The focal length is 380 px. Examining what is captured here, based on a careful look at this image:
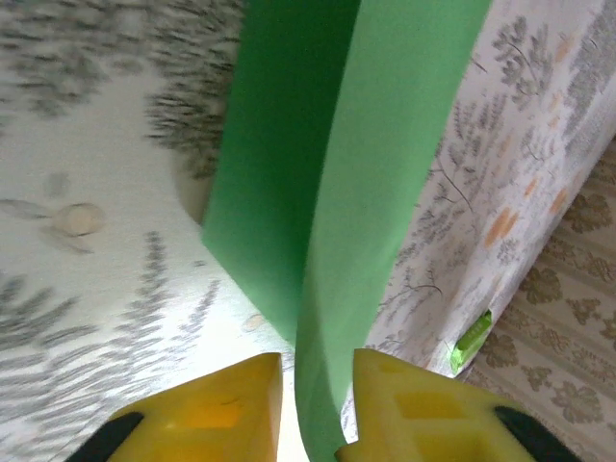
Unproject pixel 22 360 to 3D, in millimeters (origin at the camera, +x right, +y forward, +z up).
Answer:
(-62, 80, -28)

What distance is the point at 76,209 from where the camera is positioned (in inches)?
2.86

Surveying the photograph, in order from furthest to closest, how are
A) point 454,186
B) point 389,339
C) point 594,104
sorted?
point 594,104 → point 389,339 → point 454,186

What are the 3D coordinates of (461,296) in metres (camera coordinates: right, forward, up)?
(0.141, 0.350, -0.061)

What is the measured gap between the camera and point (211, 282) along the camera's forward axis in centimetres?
10.9

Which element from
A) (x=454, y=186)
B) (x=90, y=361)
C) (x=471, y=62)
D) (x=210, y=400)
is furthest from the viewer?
(x=454, y=186)

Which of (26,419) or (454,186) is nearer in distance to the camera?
(26,419)

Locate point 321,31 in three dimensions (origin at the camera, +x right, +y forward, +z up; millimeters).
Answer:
(2, 80, 43)

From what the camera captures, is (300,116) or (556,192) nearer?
(300,116)

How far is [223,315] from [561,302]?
0.67 m

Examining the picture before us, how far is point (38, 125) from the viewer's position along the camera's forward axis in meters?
0.06

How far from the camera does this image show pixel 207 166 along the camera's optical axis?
89mm

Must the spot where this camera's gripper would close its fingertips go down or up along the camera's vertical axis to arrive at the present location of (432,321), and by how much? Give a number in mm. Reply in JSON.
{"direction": "down", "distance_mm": 42}

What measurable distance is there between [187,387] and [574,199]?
71.1 cm

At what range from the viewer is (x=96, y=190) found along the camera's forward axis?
2.90 inches

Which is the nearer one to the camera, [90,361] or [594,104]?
[90,361]

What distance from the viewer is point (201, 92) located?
0.08 metres

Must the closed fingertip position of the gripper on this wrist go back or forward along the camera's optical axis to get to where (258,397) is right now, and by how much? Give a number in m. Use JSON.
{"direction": "back", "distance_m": 0.024}

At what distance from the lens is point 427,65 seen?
0.12 m

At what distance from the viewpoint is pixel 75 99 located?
0.210ft

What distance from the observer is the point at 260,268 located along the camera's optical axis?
100mm

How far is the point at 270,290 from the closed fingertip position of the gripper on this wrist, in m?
0.02

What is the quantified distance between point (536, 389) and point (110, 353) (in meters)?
0.73

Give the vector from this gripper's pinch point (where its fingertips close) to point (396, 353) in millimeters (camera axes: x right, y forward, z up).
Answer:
(63, 192, -59)

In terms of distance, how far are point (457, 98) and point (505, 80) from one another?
46mm

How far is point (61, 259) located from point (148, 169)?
25 millimetres
